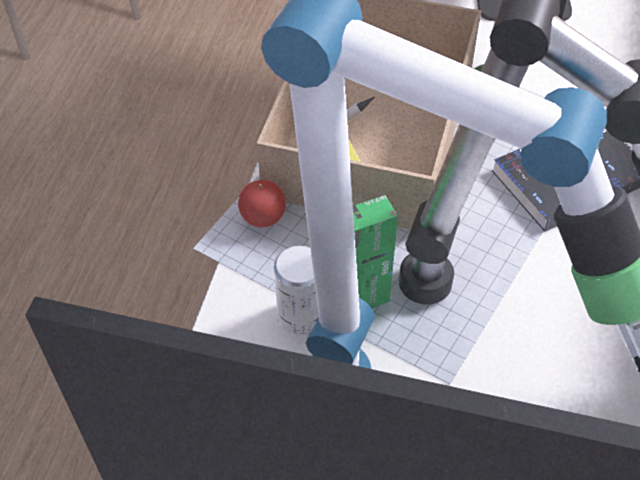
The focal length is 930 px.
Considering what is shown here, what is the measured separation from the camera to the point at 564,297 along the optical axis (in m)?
1.314

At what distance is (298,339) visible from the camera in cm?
127.4

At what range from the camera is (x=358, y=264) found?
1.202 metres

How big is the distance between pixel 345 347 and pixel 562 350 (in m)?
0.345

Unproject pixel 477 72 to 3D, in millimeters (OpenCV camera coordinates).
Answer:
(139, -148, 818)

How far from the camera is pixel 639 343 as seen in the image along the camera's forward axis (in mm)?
890

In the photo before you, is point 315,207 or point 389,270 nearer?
point 315,207

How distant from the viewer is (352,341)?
1103 millimetres

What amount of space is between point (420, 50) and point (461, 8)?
76.2 centimetres

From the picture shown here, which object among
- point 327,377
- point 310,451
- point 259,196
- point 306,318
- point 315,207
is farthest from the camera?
point 259,196

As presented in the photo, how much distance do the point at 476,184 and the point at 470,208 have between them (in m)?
0.050

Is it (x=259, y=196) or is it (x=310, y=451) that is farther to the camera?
(x=259, y=196)

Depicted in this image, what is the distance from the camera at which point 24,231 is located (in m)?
2.504

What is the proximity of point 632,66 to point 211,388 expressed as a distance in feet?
1.715

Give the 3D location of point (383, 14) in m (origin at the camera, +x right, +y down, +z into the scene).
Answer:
(0.107, -0.380, 1.564)

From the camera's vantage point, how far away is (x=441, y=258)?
3.992ft

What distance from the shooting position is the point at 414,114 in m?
1.530

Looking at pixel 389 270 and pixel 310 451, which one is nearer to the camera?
pixel 310 451

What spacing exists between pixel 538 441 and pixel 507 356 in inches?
20.37

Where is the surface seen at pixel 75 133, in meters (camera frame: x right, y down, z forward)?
(-0.718, -0.313, 2.725)

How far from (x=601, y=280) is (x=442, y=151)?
1.588 ft

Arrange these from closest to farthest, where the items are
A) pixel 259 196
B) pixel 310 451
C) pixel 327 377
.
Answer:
pixel 327 377 → pixel 310 451 → pixel 259 196

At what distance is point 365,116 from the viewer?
1528 millimetres
